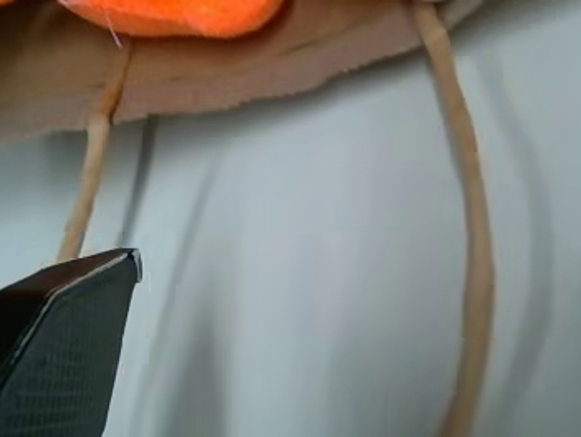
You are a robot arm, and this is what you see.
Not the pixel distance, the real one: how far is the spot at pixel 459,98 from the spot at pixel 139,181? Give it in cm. 8.5 centimetres
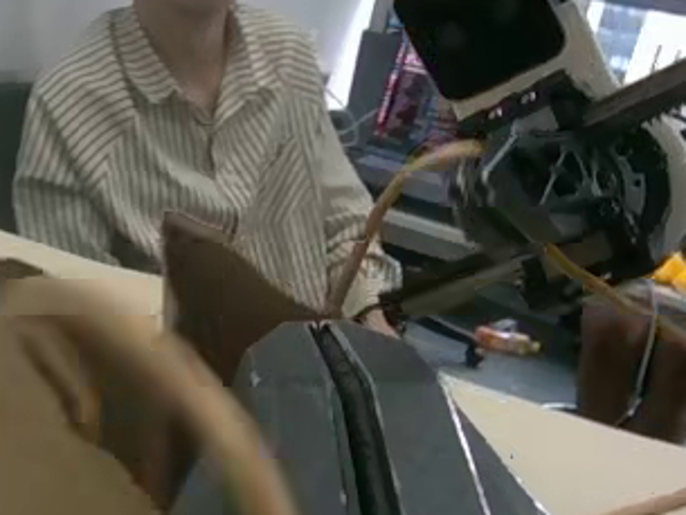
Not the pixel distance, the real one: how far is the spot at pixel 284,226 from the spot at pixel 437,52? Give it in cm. 86.7 centimetres
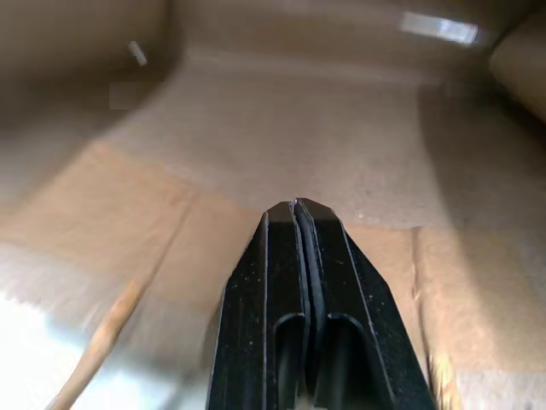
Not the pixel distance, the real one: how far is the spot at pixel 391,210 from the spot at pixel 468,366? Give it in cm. 5.4 centimetres
